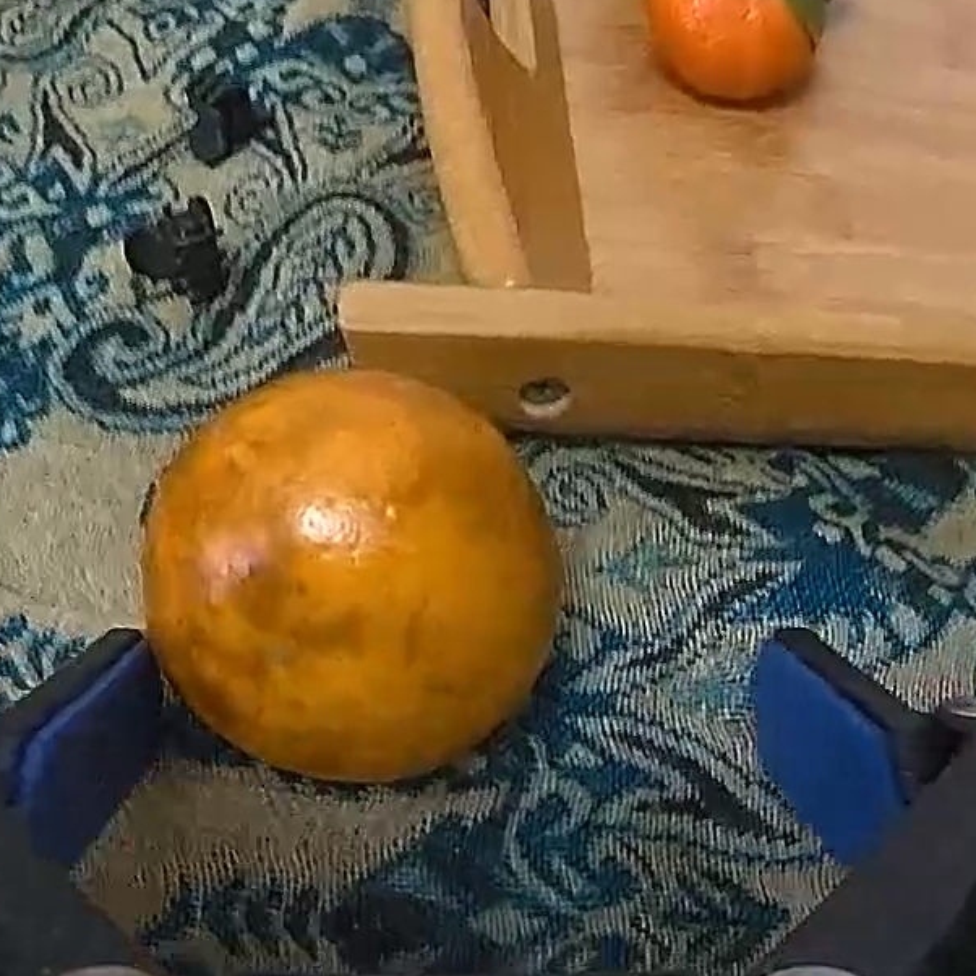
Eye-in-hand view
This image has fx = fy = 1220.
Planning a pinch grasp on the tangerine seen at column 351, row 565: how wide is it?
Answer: I'd say 5.1 cm.
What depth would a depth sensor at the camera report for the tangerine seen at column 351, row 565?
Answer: The camera is 13.3 cm from the tangerine seen at column 351, row 565.
